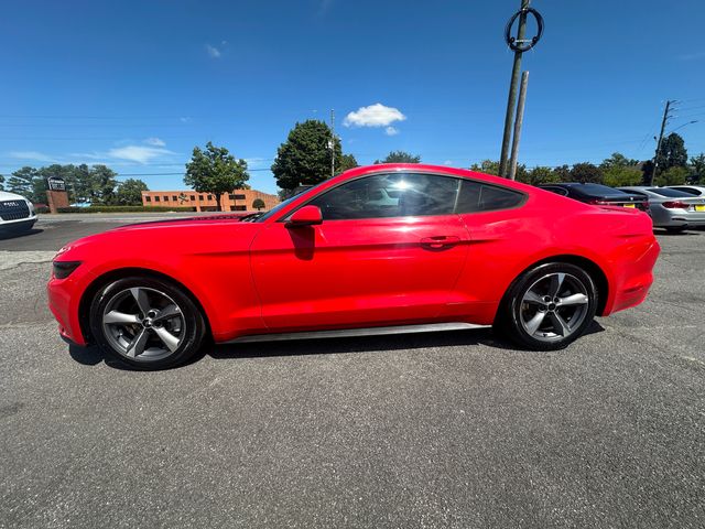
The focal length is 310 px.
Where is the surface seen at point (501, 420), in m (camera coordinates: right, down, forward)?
(0.87, 0.90, 1.80)

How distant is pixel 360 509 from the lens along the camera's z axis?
4.31ft

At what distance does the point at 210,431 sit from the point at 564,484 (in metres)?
1.80

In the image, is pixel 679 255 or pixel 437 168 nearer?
pixel 437 168

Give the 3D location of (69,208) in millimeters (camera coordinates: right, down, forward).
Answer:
(-36873, -7260, 40438)

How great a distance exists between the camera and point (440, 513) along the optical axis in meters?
1.29

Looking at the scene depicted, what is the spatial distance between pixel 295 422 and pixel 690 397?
2471 millimetres

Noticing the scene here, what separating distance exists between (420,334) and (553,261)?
124cm

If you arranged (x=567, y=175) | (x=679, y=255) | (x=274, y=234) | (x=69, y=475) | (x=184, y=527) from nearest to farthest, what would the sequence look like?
(x=184, y=527) → (x=69, y=475) → (x=274, y=234) → (x=679, y=255) → (x=567, y=175)

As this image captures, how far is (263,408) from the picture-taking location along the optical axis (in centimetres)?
193

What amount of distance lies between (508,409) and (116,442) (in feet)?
7.38

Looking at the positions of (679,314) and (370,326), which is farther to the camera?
(679,314)

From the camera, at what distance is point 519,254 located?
2350 millimetres

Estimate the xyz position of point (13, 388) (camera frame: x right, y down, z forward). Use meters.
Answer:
(-2.39, 0.87, 2.18)

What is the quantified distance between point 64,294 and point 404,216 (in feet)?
8.28

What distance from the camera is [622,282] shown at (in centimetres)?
254

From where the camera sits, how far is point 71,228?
12094 mm

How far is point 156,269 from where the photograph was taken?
2.17 metres

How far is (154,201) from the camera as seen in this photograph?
74.1m

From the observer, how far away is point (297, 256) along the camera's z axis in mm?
2189

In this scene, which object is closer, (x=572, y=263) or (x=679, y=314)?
(x=572, y=263)

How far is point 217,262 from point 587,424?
2.50 meters

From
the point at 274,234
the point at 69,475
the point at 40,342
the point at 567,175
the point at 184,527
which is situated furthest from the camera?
the point at 567,175
